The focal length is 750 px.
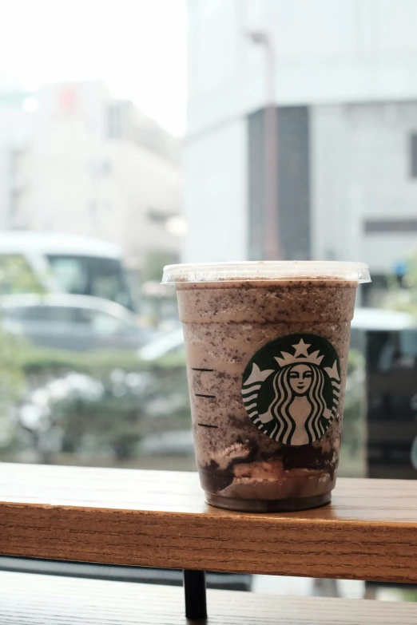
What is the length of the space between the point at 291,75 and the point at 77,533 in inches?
121

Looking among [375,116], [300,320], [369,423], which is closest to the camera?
[300,320]

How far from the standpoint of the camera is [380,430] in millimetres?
2859

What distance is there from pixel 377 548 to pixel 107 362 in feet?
10.3

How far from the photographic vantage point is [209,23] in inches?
140

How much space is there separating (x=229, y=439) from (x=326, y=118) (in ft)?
9.74

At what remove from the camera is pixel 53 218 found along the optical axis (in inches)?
148

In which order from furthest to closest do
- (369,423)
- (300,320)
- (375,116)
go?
(375,116), (369,423), (300,320)

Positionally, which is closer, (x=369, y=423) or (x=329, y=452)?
(x=329, y=452)

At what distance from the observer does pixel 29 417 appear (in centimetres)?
376

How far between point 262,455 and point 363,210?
289cm

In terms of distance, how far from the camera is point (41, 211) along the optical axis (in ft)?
12.4

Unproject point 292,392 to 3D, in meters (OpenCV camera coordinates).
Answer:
(0.08, 0.07, 0.67)

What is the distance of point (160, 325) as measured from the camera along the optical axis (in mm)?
3703

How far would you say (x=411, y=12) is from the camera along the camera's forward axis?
10.9ft

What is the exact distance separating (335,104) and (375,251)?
27.3 inches

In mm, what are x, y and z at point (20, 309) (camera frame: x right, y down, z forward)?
(-935, -16, 3721)

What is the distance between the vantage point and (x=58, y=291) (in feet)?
12.2

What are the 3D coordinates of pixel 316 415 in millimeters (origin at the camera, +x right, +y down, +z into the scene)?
(98, 93, 675)

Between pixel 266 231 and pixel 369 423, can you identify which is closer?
pixel 369 423

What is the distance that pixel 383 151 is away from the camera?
339cm

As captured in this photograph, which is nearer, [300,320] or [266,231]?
[300,320]

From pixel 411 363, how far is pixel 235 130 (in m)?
1.42
